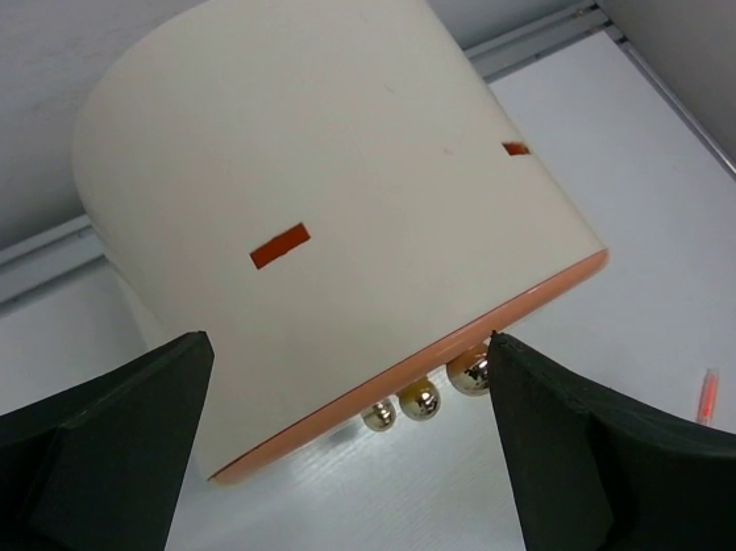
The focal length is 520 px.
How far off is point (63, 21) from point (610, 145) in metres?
0.530

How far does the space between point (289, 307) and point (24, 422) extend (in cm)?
10.5

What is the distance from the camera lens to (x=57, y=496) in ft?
0.255

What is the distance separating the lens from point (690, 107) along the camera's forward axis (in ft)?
2.300

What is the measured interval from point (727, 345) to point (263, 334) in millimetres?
522

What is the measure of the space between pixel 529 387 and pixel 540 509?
0.082 ft

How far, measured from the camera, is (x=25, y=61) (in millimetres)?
303

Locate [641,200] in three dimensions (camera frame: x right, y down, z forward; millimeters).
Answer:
(299, -82, 560)

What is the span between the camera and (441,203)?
0.624 ft

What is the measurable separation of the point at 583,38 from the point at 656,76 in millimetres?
108

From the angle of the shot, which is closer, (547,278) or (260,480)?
(547,278)

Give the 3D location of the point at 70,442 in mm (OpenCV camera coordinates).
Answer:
(-48, 27, 81)

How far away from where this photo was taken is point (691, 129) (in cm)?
62.7

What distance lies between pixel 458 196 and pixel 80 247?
0.341 m

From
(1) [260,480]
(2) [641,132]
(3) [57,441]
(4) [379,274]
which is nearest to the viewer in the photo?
(3) [57,441]

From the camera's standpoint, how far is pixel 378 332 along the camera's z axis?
17.5 cm

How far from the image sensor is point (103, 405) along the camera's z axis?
92 mm

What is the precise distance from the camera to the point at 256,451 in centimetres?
19.2

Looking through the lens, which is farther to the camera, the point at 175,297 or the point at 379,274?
the point at 175,297

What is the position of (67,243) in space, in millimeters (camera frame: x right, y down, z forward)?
(-239, -25, 408)

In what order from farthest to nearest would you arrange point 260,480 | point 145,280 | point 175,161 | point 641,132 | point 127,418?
point 641,132, point 260,480, point 145,280, point 175,161, point 127,418

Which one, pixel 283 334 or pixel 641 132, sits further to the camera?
pixel 641 132

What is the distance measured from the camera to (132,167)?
0.700 feet
